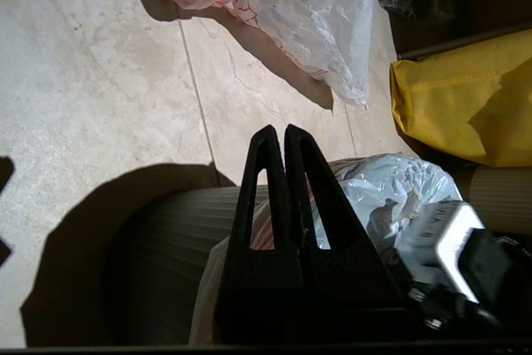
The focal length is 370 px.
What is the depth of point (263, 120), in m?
0.516
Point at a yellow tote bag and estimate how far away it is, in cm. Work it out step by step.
Location: (503, 101)
Endpoints: (501, 37), (506, 165)
Size in the image = sqrt((506 - 501)**2 + (165 - 37)**2) = 128 px
Real size ~ 21.9 cm
Distance = focal length * real size / size in the image = 370 * 21.9 / 128 = 63.3 cm
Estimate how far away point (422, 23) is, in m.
0.722
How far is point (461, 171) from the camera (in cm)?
70.2
